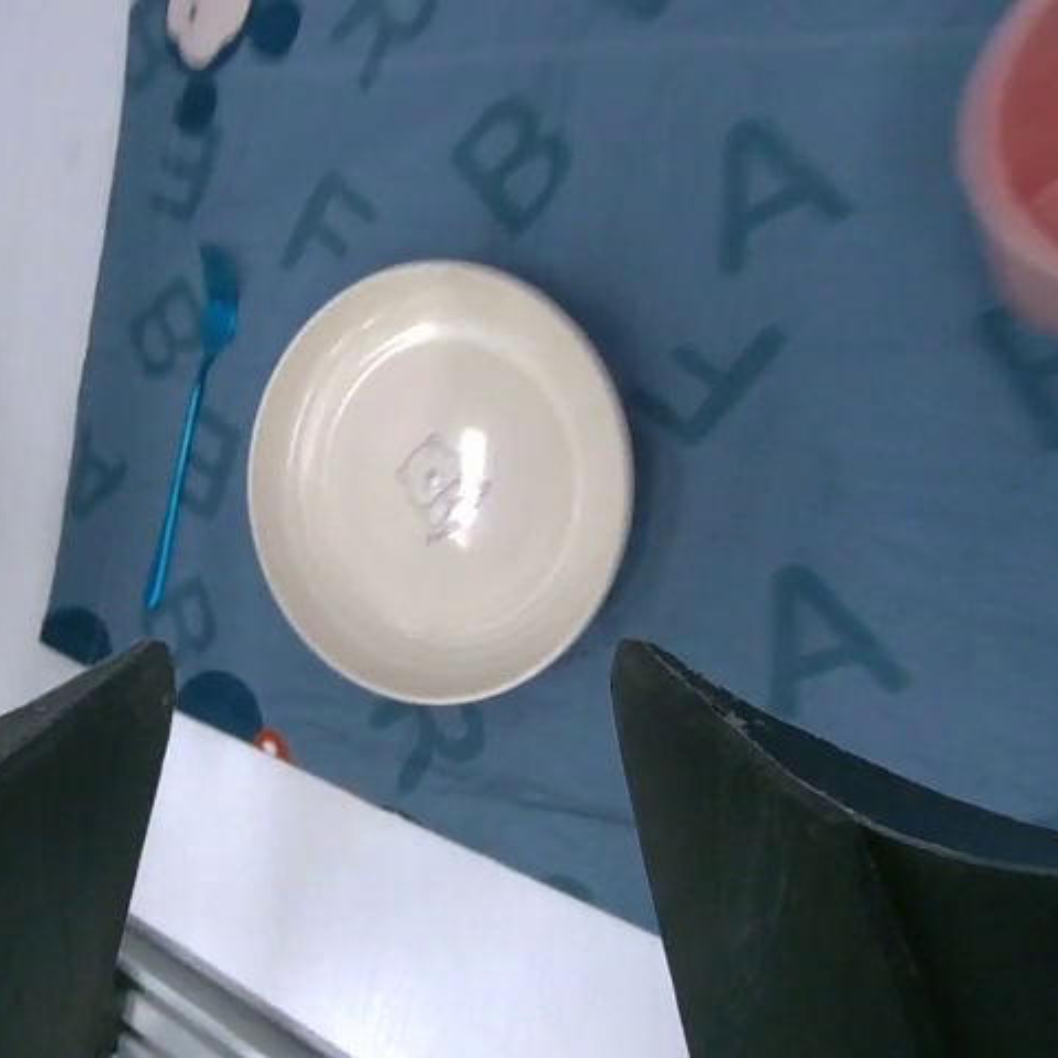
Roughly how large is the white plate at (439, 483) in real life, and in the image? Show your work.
Actual span ≈ 19.8 cm
Edges: (439, 263), (439, 704)
Span in pixels = 704 − 263 = 441 px
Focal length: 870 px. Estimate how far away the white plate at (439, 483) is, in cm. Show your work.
Depth = focal length × actual span / span in pixels = 870 × 19.8 / 441 = 39.1 cm
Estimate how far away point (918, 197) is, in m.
0.312
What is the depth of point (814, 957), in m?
0.078
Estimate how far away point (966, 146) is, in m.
0.304
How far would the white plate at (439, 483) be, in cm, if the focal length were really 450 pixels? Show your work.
Depth = focal length × actual span / span in pixels = 450 × 19.8 / 441 = 20.2 cm
